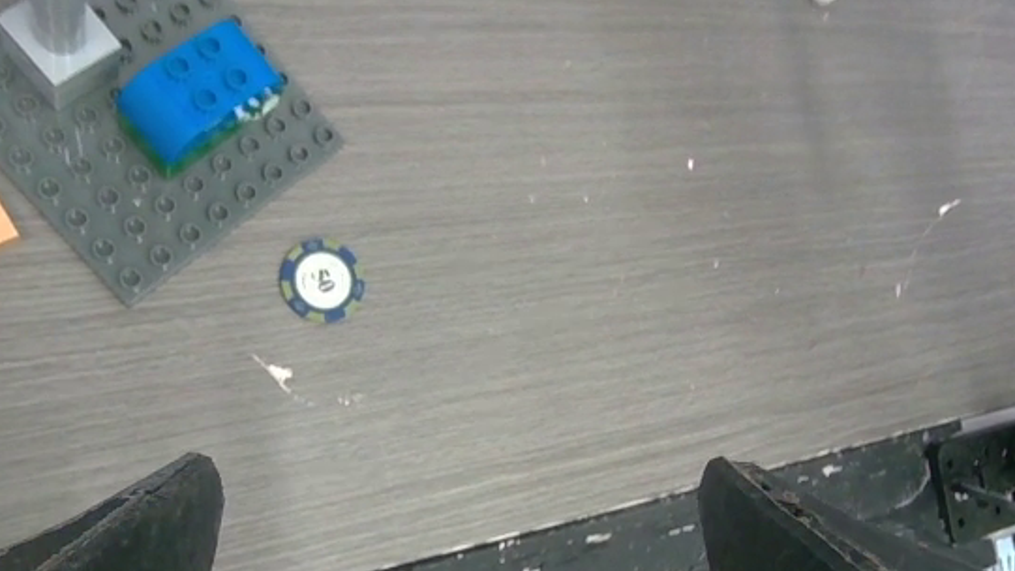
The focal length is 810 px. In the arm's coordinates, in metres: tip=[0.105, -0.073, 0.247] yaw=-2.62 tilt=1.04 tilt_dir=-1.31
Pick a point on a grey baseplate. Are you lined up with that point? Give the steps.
Grey baseplate: pixel (139, 220)
Going straight down, the gripper lands at: (262, 470)
Error right in the picture ≈ -0.056 m
Error up in the picture ≈ 0.105 m
Picture right, in the arm's axes = (cos(yaw), sin(yaw)) = (cos(-2.62), sin(-2.62)) = (-0.867, -0.498)
Picture up, in the arm's axes = (-sin(yaw), cos(yaw)) = (0.498, -0.867)
Move = error right × picture right + error up × picture up = -0.056 × (-0.867, -0.498) + 0.105 × (0.498, -0.867) = (0.101, -0.063) m
Goal = tip + move = (0.105, -0.073) + (0.101, -0.063) = (0.206, -0.136) m
Length of the move = √(0.101² + (-0.063)²) = 0.119 m
Lined up (within 0.02 m)? 0.119 ≥ 0.02, so no
